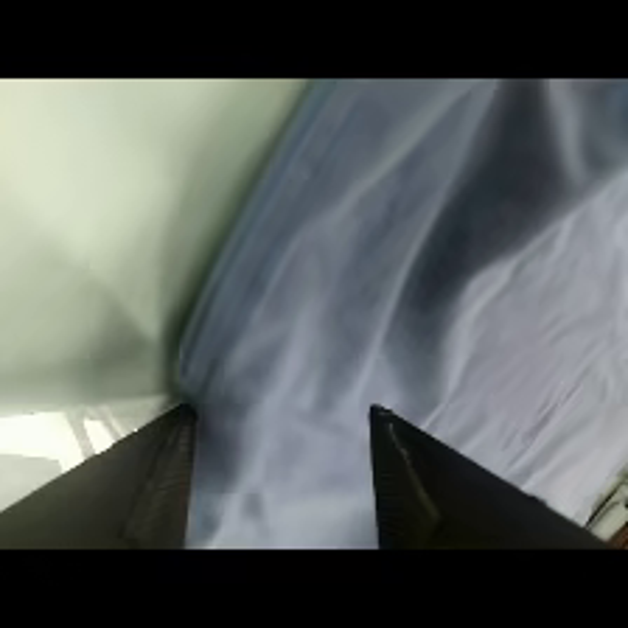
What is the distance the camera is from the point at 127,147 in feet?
0.40

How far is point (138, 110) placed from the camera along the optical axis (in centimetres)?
11.9

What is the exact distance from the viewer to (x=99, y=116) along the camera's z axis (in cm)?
11.6

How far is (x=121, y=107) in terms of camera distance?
0.12m

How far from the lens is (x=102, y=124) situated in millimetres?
117

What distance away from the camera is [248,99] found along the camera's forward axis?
13.2cm

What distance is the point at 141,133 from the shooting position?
12.2 centimetres

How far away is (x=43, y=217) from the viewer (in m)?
0.12

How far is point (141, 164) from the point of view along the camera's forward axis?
0.412 ft

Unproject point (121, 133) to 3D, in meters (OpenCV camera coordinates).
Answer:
(-0.030, -0.034, 0.120)
